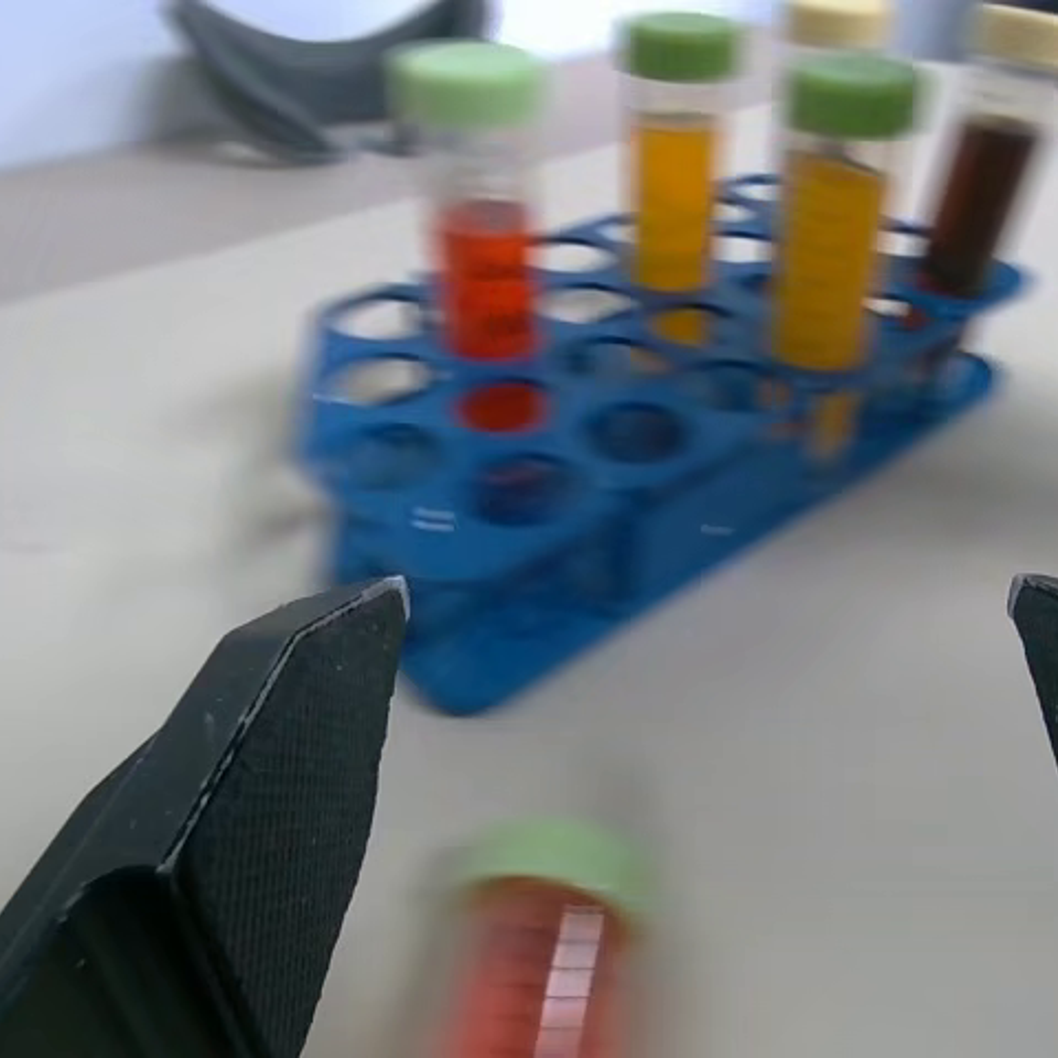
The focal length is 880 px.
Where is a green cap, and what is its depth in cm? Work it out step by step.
Pixel: (671, 45)
Edges: (620, 46), (739, 46)
Apparent span = 739 - 620 = 119 px
Actual span ~ 3.4 cm
Distance = focal length * actual span / apparent span = 880 * 3.4 / 119 = 25.1 cm
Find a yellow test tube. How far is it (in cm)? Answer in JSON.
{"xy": [847, 100], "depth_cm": 20.6}
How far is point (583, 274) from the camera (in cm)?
29.3
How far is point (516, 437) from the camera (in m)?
0.220
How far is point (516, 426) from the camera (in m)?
0.241
